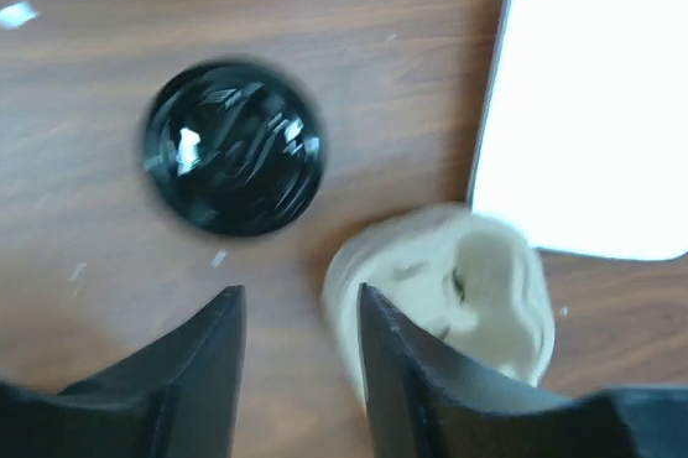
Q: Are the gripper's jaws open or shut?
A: The gripper's jaws are open, with a gap between them.
Q: Calculate the distance from the white flat tray at [598, 93] to the tan pulp carrier at [455, 291].
A: I'd say 140 millimetres.
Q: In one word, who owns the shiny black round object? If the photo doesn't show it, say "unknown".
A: Unknown
Q: How much jaw opening does the black lid at [233, 149] require?
A: About 90 millimetres across.
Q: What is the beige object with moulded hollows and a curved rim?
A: It looks like a moulded carrier or tray, possibly made of pulp.
